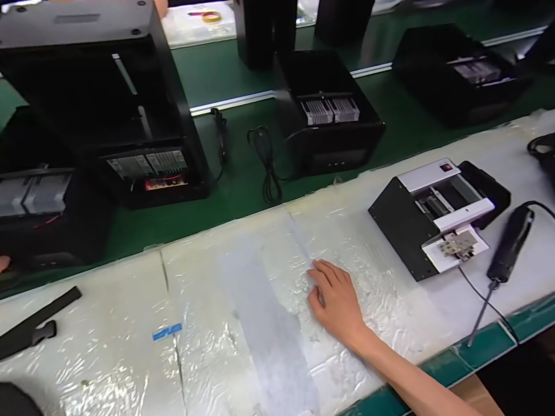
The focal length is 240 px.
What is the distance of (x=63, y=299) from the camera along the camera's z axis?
44.4cm

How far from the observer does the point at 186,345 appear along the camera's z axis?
41.5 cm

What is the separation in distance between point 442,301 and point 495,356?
0.110 meters

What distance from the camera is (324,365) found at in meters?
0.410

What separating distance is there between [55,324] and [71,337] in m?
0.039

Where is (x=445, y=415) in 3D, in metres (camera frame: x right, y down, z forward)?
(0.230, 0.283, 0.324)

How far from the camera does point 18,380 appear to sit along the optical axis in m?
0.385

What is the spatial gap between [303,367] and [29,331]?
47.7 centimetres

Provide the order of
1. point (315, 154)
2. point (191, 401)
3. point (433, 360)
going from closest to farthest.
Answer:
point (191, 401) < point (433, 360) < point (315, 154)

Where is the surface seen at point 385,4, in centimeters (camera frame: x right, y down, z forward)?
(59.9, -113.0, 131.2)

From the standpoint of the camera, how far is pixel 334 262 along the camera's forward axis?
50.1cm

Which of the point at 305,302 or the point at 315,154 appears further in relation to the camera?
the point at 315,154

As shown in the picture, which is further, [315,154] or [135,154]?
[315,154]

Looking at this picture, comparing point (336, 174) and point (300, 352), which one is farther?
point (336, 174)

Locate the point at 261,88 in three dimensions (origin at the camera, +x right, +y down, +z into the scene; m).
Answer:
(-0.064, -0.475, 0.944)

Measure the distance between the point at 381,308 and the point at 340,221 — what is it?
0.193 m

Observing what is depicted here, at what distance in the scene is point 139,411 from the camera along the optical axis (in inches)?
14.58

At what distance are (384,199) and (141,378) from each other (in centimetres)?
54.6

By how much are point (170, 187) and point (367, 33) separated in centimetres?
167.8

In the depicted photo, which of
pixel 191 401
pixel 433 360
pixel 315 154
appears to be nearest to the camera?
pixel 191 401

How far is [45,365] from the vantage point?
0.398 m

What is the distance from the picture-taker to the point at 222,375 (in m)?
0.397

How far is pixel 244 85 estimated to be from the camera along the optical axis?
97.7 centimetres
